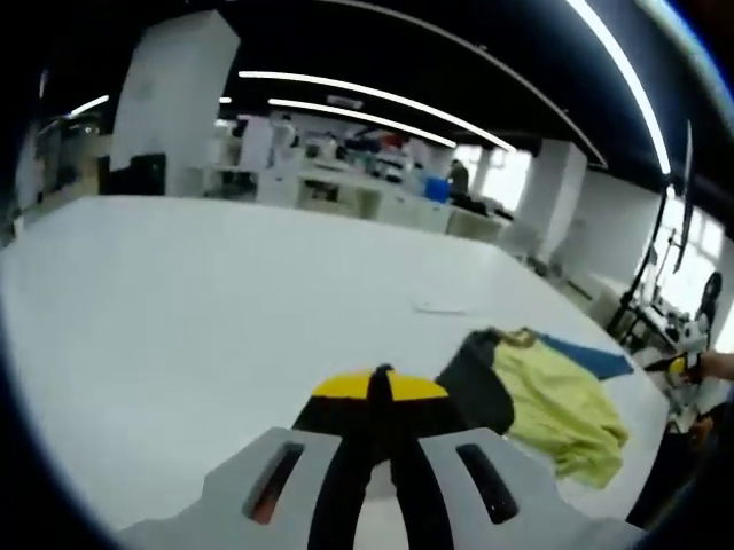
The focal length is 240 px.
range to the surface at (532, 222)	3.59 m
3D dist the surface at (381, 118) to the surface at (585, 274)	5.77 m
distance from camera to the surface at (556, 156)	3.02 m
the surface at (535, 144) vs the surface at (585, 274) farther	The surface at (535, 144)
the surface at (562, 226) camera range	3.29 m
the surface at (381, 118) observed depth	5.35 m
